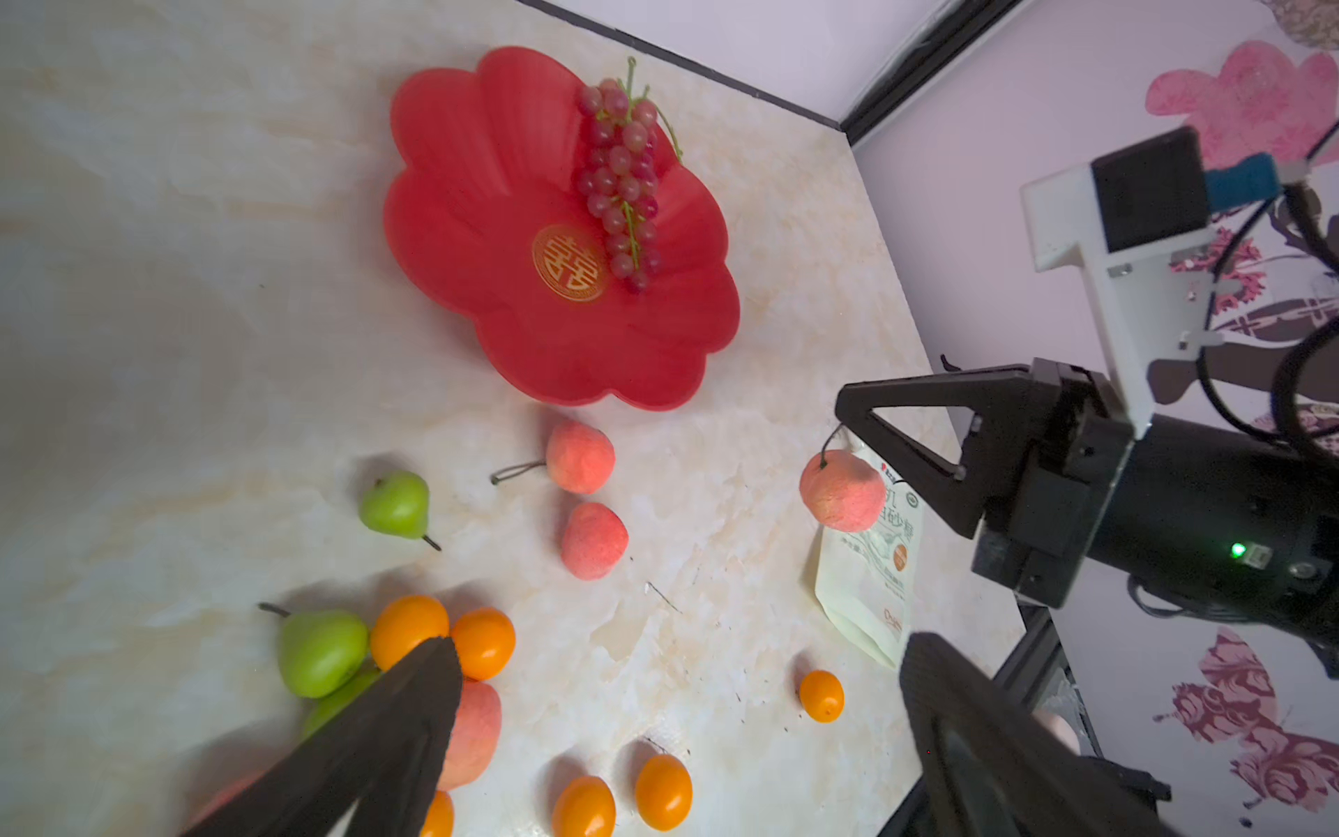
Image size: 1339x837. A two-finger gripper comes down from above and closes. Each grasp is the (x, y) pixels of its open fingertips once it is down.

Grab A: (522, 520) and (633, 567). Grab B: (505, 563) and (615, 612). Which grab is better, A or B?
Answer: A

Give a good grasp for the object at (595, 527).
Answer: [[529, 515], [628, 569]]

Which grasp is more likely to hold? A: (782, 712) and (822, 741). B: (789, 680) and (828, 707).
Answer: B

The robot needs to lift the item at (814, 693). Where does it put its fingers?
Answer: [[809, 735], [817, 658]]

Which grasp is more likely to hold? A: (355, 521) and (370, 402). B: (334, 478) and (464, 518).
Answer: B

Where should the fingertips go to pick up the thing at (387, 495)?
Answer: [[386, 561], [419, 460]]

